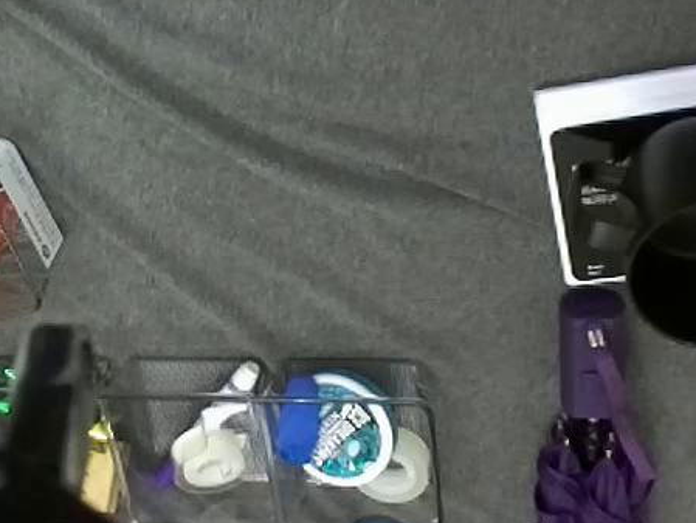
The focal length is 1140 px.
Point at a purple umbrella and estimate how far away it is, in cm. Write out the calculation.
Location: (596, 471)
Edge pixels: (540, 453), (646, 457)
Size in the image = √((646 - 540)² + (457 - 453)²) = 106 px
Actual size ≈ 6.6 cm
Distance from the camera = focal length × actual size / size in the image = 1140 × 6.6 / 106 = 71.0 cm
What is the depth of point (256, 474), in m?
0.833
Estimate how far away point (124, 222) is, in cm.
76.1
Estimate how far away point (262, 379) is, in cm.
79.3
